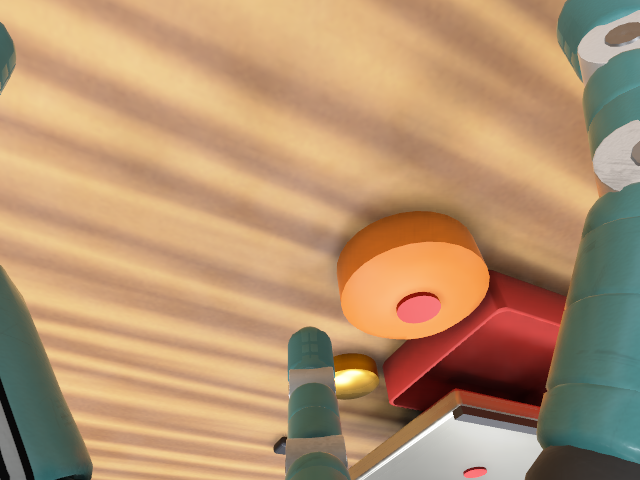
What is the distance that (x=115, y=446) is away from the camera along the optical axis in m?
0.442

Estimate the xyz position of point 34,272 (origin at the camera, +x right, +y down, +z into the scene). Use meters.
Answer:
(-0.172, 0.020, 0.275)

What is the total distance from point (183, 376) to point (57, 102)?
23.5 centimetres

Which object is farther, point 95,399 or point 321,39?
point 95,399

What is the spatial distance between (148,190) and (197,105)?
0.058 m

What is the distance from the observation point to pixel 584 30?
96mm

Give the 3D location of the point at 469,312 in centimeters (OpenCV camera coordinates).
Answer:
(9.3, 4.5, 28.4)

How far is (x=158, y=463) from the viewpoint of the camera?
1.563 feet

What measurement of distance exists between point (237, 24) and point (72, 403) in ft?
1.126

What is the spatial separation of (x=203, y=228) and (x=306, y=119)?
0.294 ft

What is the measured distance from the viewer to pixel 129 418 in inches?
16.00

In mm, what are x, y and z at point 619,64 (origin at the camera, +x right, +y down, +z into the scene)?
(54, -32, 83)

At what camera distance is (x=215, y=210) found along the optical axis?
254 mm

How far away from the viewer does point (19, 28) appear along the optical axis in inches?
7.20

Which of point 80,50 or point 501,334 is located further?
point 501,334

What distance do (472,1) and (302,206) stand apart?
0.127 m

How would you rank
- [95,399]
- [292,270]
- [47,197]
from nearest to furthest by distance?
[47,197] < [292,270] < [95,399]

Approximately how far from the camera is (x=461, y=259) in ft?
0.828

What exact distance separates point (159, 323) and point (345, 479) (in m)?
0.228

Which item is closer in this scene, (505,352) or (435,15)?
(435,15)

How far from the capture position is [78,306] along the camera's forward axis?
11.78 inches

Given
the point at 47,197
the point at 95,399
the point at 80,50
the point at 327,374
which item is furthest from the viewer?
the point at 95,399

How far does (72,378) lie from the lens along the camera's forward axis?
356 mm
